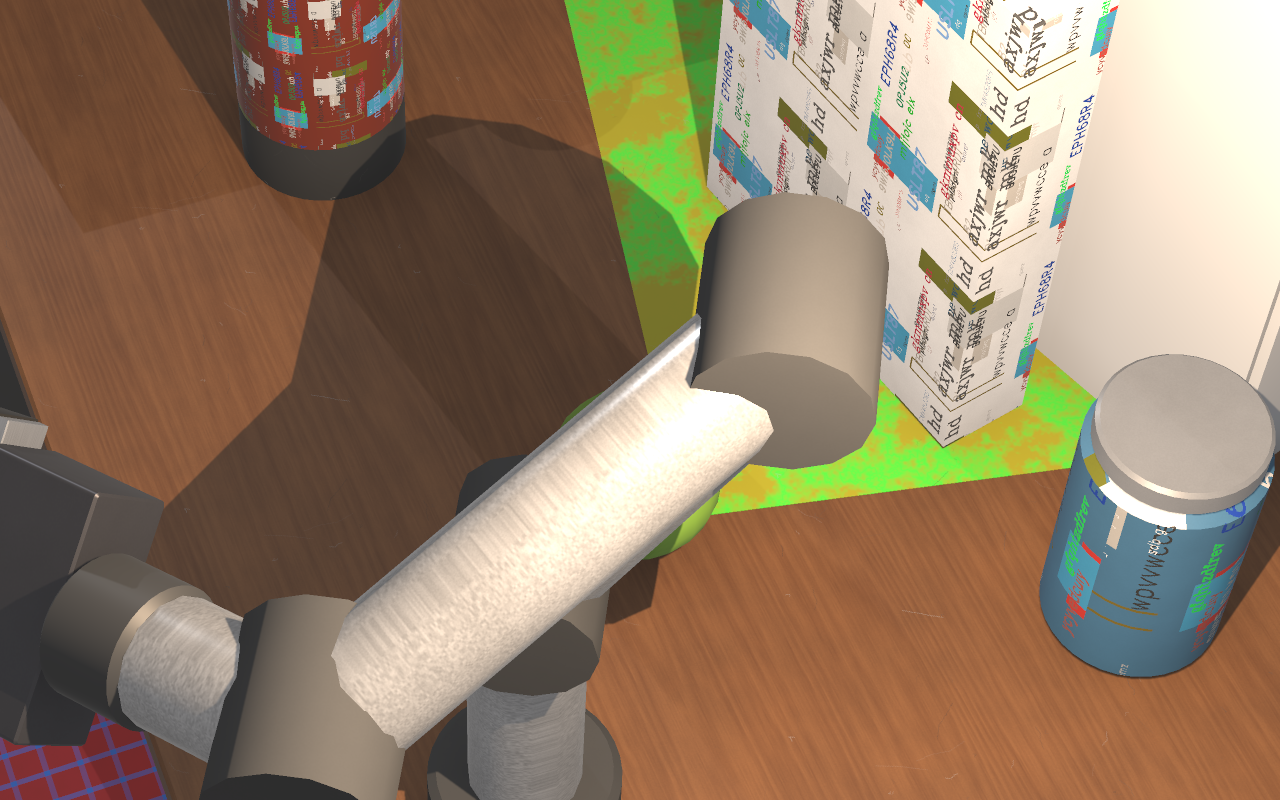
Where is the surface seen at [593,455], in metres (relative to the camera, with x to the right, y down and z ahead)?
(-0.016, 0.019, 1.002)

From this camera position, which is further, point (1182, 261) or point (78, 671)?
point (1182, 261)

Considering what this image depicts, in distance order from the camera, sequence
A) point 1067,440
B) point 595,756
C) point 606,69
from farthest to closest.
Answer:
point 606,69 > point 1067,440 > point 595,756

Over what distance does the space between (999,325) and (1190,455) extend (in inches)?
5.97

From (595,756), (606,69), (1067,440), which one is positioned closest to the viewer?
(595,756)

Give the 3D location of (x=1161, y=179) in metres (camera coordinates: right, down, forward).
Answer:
(0.241, -0.102, 1.341)

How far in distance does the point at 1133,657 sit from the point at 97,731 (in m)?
1.237

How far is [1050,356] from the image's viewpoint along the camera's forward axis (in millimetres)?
1491

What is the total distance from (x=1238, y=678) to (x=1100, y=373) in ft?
0.576

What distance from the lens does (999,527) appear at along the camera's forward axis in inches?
56.26

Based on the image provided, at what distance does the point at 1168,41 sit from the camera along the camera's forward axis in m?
1.285

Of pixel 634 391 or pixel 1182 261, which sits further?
pixel 1182 261

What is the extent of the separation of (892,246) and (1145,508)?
0.669 ft

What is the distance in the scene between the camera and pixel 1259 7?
122.6 centimetres

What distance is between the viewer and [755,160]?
149.0cm

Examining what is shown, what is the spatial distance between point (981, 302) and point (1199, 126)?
13.6 centimetres

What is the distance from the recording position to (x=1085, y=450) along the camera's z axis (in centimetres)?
129.7

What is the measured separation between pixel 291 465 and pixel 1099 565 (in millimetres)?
400

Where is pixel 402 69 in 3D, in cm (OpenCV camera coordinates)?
(-12.4, -17.3, 151.6)

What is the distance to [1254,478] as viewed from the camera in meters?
1.270

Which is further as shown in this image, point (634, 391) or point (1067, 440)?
point (1067, 440)

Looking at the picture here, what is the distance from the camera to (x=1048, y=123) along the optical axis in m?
1.283

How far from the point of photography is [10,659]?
1.068 m
